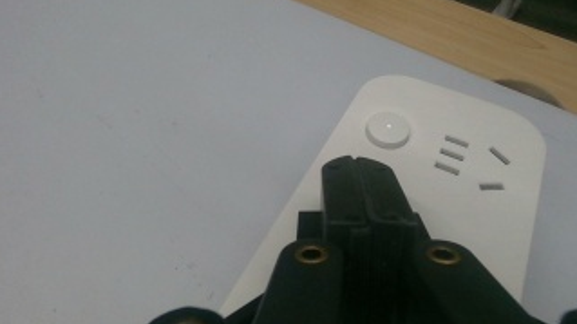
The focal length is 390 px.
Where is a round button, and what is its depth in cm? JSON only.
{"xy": [387, 127], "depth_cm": 13.2}
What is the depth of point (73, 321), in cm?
12.2
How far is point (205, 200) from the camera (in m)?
0.151
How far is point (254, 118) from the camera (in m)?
0.178
